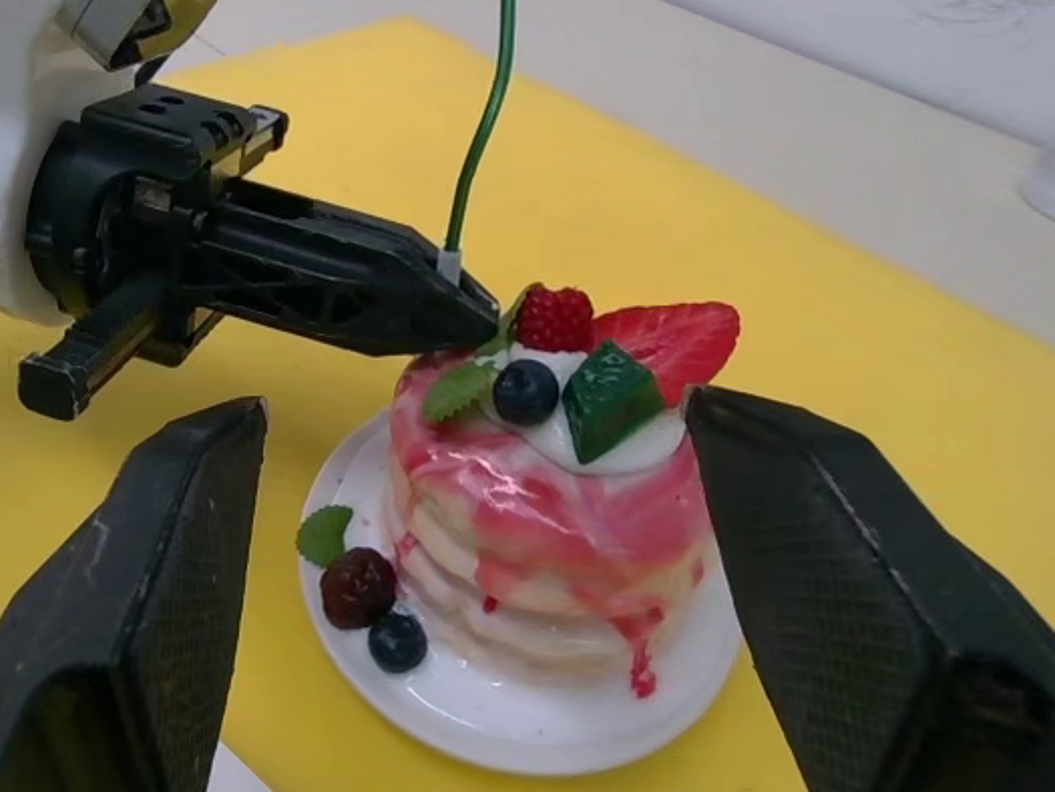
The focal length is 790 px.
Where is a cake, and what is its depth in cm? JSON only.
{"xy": [547, 527], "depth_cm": 16.4}
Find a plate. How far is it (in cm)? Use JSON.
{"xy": [481, 718], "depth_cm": 18.3}
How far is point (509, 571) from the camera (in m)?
0.170
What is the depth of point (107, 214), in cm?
17.4
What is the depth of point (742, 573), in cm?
8.8
